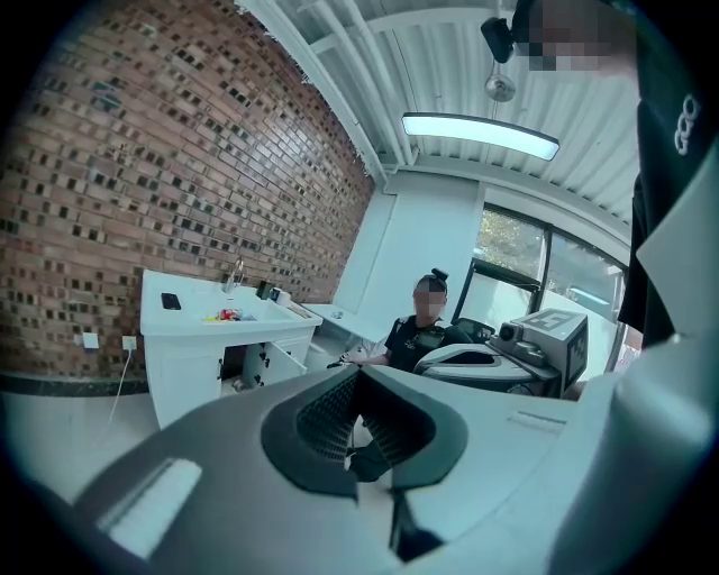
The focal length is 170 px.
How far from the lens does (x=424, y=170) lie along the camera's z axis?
1.86 m

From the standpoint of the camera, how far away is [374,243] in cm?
208.2

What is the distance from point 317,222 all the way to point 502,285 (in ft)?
7.28

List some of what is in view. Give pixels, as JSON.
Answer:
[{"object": "cabinet", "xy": [185, 365]}]

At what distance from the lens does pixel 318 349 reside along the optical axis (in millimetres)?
1498

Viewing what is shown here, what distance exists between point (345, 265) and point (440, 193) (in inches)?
59.86

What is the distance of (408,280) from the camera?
6.075 feet

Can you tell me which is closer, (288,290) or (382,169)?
(288,290)

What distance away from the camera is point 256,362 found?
915 millimetres

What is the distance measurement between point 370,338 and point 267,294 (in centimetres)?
86.0

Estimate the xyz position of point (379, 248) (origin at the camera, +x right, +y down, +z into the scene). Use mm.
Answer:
(251, -446, 2046)

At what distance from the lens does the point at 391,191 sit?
208.7 cm

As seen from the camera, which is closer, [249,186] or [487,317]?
[249,186]

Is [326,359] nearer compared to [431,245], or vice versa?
[326,359]

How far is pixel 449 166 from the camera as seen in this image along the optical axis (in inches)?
66.66

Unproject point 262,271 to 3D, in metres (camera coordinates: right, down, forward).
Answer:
(-0.733, -0.105, 1.188)

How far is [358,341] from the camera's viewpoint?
1.54 m

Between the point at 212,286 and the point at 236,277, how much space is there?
175mm
